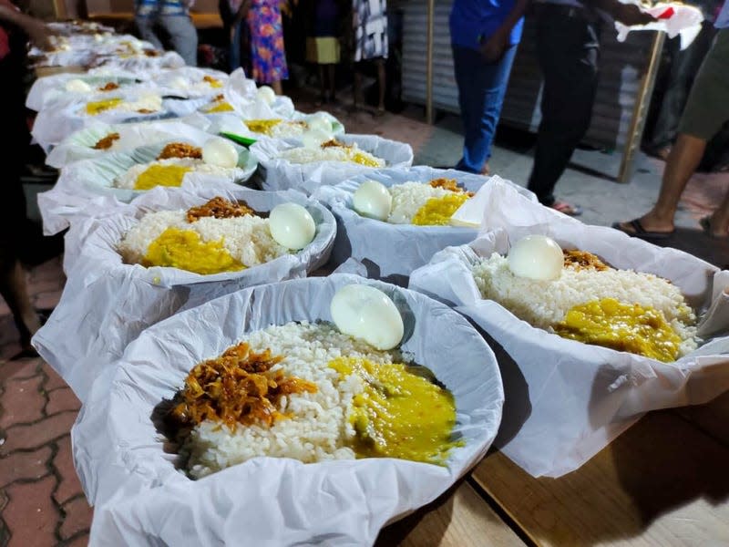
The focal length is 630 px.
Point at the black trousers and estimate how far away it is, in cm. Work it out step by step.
Position in the image: (563, 89)
Opposite edges: (549, 204), (572, 9)
Span in pixels = sqrt((572 - 549)**2 + (204 - 9)**2) = 196 px
Physical span ~ 84.8 cm
Depth = focal length * physical span / span in pixels = 630 * 84.8 / 196 = 272.6 cm
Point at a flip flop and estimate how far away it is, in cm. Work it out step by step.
Position in the image: (641, 230)
Opposite edges: (612, 224), (670, 236)
Span in pixels = sqrt((670 - 612)**2 + (236 - 224)**2) = 59 px
Physical span ~ 24.9 cm
Depth = focal length * physical span / span in pixels = 630 * 24.9 / 59 = 265.9 cm
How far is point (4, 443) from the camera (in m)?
1.792
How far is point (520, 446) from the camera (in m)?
0.988
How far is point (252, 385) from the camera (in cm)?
96.7
